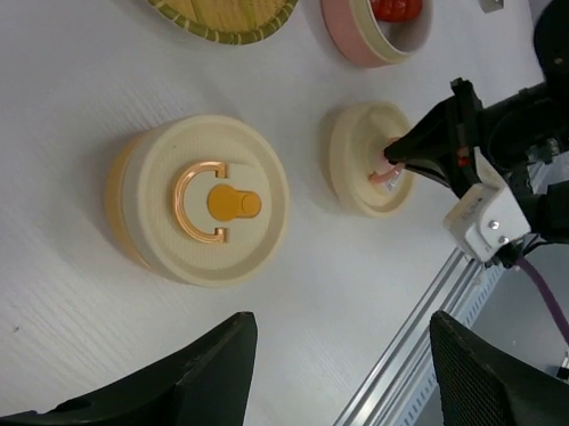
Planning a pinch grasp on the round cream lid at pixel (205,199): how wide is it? 11.5 cm wide.
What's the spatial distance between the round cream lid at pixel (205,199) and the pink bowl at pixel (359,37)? Roughly 23.4 cm in a straight line.
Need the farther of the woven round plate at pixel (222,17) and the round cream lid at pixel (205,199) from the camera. The woven round plate is further away.
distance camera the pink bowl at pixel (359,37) 41.0 cm.
